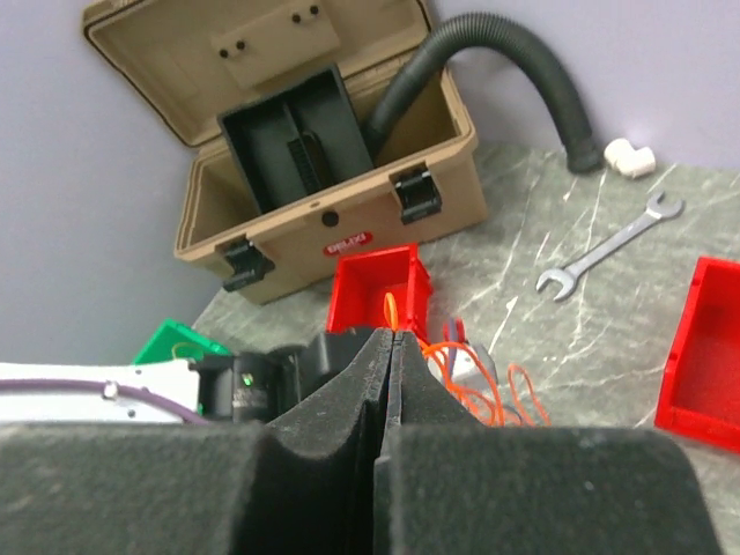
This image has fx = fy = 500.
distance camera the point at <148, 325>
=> 88.7 cm or so.
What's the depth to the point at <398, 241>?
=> Roughly 76.0 cm from the viewpoint.
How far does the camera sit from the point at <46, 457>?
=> I'd estimate 3.4 cm.
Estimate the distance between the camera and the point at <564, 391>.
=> Around 56.2 cm.
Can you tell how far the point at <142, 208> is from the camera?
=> I'd estimate 83.3 cm.
